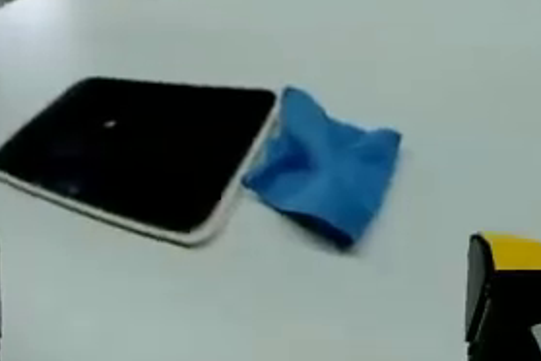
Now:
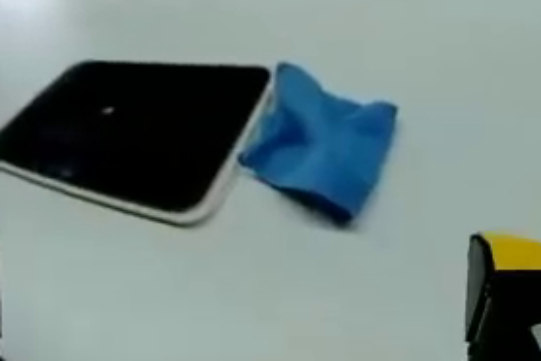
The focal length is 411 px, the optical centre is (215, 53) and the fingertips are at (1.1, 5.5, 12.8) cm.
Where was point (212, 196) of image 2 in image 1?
[216, 218]
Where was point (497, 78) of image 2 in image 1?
[500, 104]
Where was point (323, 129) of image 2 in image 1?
[328, 156]
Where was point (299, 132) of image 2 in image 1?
[304, 158]
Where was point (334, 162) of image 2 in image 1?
[338, 188]
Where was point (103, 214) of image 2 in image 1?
[107, 231]
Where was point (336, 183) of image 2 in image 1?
[339, 208]
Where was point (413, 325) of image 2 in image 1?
[412, 345]
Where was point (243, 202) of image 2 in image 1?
[246, 224]
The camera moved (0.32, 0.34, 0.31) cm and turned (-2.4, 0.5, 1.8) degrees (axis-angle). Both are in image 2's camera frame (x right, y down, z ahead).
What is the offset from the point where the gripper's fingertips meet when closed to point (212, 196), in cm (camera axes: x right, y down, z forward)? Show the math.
In image 1: (216, 218)
Lens distortion: small
Without the rotation = (216, 218) rotated by (2.4, -0.5, -1.8) degrees = (217, 198)
Parallax in x = 217 - 212 = 5 px, too small to triangulate
Depth ≈ 23.0 cm
Right of the camera ≈ -0.2 cm
Down from the camera ≈ 8.4 cm
Offset = (right, down, depth) - fingertips = (-0.2, 8.4, 23.0) - (1.1, 5.5, 12.8) = (-1.3, 2.9, 10.2) cm
Is that point where the fingertips would close? no
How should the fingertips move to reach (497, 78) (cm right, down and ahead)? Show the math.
In image 1: (500, 104)
Lens distortion: too large to triangulate
Depth ≈ 26.0 cm
Right of the camera ≈ 21.6 cm
Down from the camera ≈ 1.9 cm
Offset = (right, down, depth) - fingertips = (21.6, 1.9, 26.0) - (1.1, 5.5, 12.8) = (20.5, -3.6, 13.2) cm
Is that point where the fingertips would close? no
